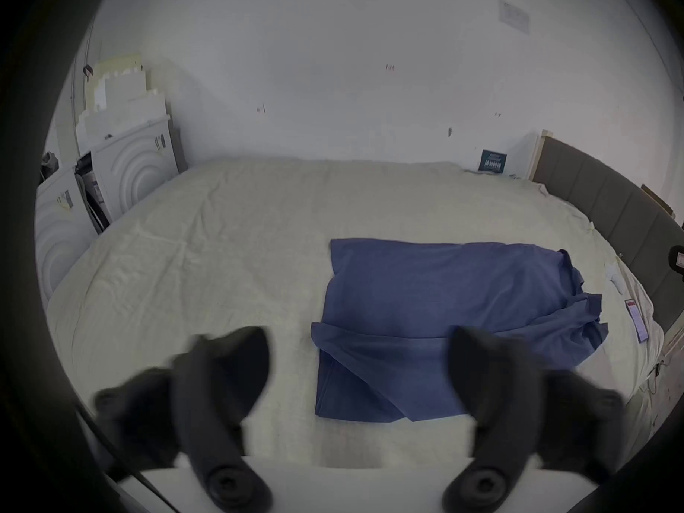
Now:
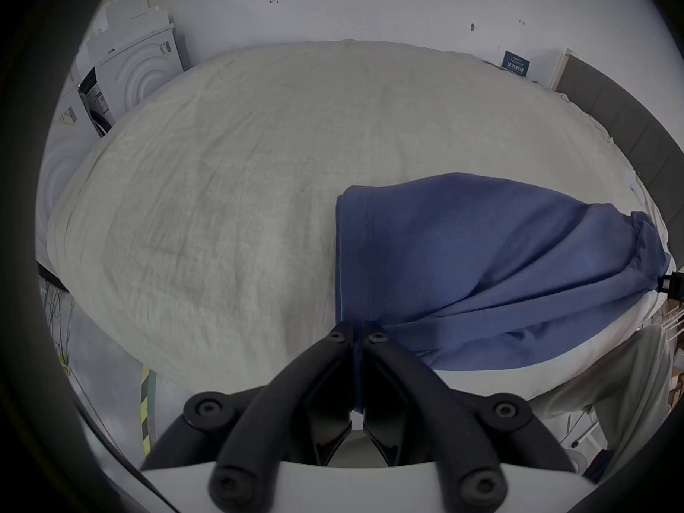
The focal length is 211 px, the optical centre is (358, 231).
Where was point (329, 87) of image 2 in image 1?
[298, 292]
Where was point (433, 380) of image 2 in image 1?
on the gripper
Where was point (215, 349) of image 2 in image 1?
out of view
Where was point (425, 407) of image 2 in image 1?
on the gripper
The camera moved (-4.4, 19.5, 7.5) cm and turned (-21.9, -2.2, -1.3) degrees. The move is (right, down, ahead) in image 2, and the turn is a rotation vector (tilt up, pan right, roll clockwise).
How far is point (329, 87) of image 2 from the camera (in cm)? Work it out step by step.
Same point in image 1: (298, 292)
Lens distortion: too large to triangulate
Depth ≈ 28.4 cm
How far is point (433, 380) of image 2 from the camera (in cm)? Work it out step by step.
Same point in image 1: it moves with the camera, so can't triangulate
Depth ≈ 5.8 cm
